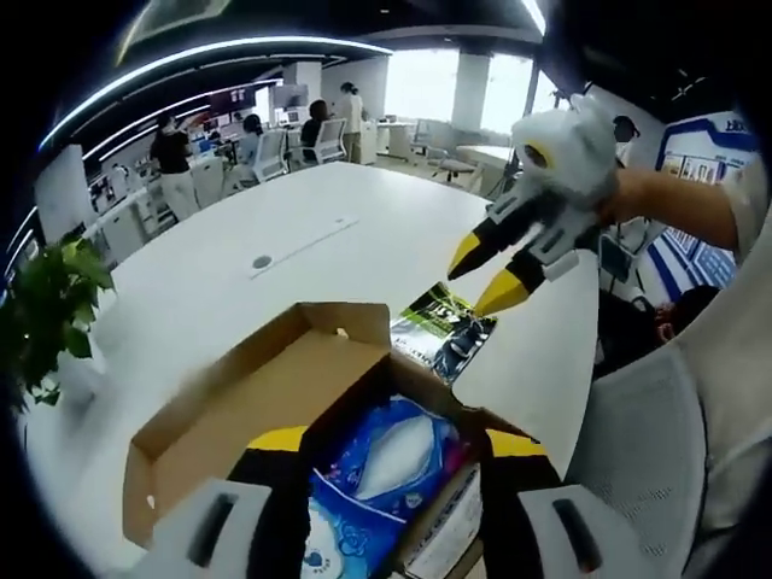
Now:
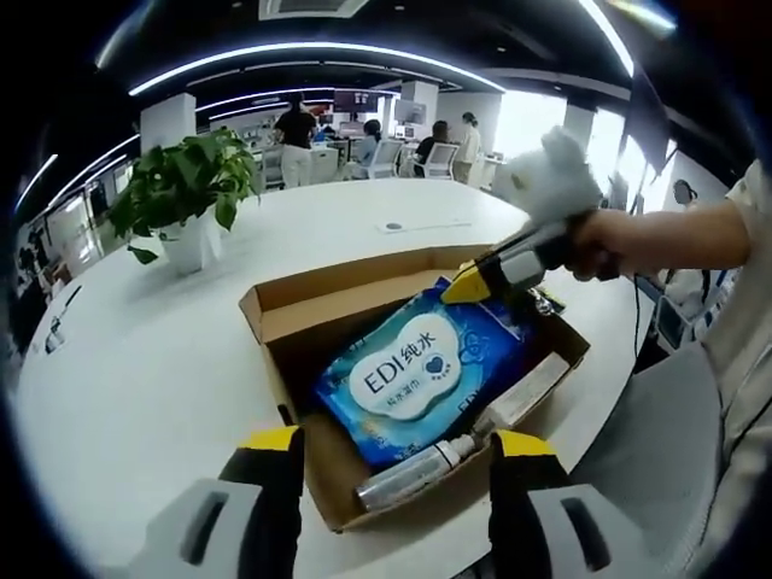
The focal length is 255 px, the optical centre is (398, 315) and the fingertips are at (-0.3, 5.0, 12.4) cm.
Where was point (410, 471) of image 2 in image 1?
out of view
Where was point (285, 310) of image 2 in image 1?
[171, 453]
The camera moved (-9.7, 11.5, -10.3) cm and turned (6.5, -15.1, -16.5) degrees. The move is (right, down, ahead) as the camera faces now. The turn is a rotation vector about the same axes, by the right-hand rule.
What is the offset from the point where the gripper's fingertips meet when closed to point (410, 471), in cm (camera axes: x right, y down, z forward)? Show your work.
Match in image 1: out of view, so can't triangulate
Depth by eye ≈ 17.8 cm
Right of the camera ≈ 1.0 cm
Down from the camera ≈ 12.6 cm
From the fingertips = (right, down, depth) − fingertips = (1.0, 12.6, 17.8) − (-0.3, 5.0, 12.4) = (1.3, 7.6, 5.4) cm
Between the fingers? no
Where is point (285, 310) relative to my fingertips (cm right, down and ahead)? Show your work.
Match in image 1: (171, 453)
Lens distortion: too large to triangulate
Depth by eye ≈ 30.0 cm
Right of the camera ≈ -14.3 cm
Down from the camera ≈ -0.6 cm
From the fingertips = (right, down, depth) − fingertips = (-14.3, -0.6, 30.0) − (-0.3, 5.0, 12.4) = (-14.0, -5.6, 17.6) cm
Between the fingers? no
